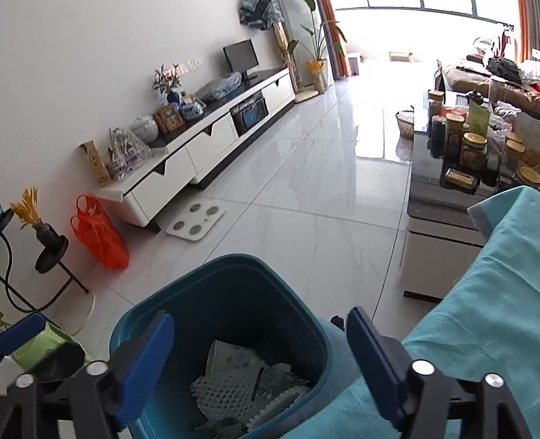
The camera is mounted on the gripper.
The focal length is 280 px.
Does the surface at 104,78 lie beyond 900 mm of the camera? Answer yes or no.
Yes.

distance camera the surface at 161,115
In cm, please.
163.6 cm.

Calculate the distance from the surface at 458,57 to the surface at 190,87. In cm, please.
419.1 cm.

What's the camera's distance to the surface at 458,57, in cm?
307.3 cm.

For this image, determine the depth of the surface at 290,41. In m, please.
2.673 m.

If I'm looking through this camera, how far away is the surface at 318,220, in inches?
52.1 in.

